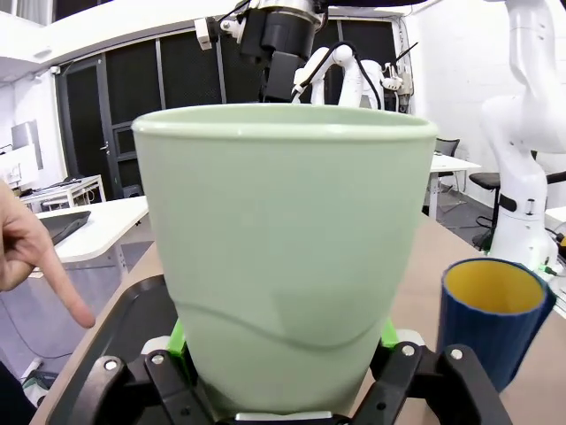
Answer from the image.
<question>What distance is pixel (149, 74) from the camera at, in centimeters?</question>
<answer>406.8 centimeters</answer>
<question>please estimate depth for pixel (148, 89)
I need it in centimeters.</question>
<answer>412.9 centimeters</answer>
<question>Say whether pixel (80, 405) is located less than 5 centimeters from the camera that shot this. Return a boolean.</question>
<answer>False</answer>
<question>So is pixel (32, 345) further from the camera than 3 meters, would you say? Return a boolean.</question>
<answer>False</answer>
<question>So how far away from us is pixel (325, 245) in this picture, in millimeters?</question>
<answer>64 millimeters</answer>
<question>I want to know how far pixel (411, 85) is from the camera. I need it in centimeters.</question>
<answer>420.1 centimeters</answer>
